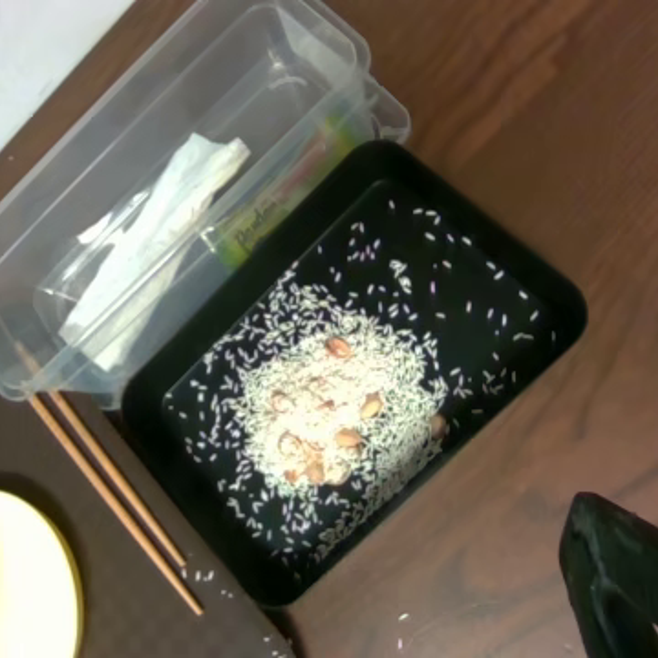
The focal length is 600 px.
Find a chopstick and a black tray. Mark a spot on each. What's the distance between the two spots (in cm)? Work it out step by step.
Chopstick: pixel (147, 549), depth ≈ 43.4 cm
Black tray: pixel (499, 284), depth ≈ 38.6 cm
Gap across the image ≈ 30.6 cm
Depth gap = 43.4 - 38.6 = 4.8 cm
Distance = √(gap across the image² + depth gap²) = √(30.6² + 4.8²) = 31.0 cm
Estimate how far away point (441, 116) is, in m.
0.423
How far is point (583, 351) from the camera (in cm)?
36.2
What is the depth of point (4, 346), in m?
0.406
